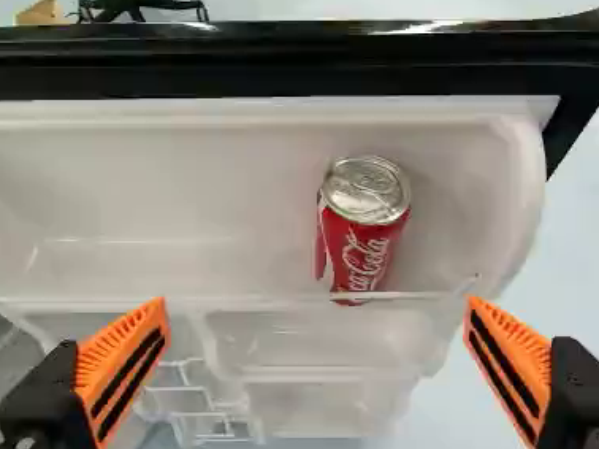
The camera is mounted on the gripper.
Q1. To grasp the red can seen at (358, 246), what opening width is needed (centimetres)? A rough figure will do. Write numbers in words.
A1. Five centimetres.

Q2. how long is the red can seen at (358, 246)
Answer in centimetres. A rough figure will do. Write numbers in words.
A2. Nine centimetres.

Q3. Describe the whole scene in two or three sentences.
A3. The view looks down at white plastic bins that look like those on the inside of a fridge door, with a dark edge running along the top. A red Coca-Cola can with a silver top stands in the uppermost bin, and more bins can be seen below it. Two orange and black gripper fingers appear at the lower left and right.

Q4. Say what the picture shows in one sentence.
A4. A red Coca-Cola can stands in a white plastic bin, with a gripper's two orange and black fingers reaching in at the lower left and right.

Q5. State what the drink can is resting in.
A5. The can is in the top white plastic bin.

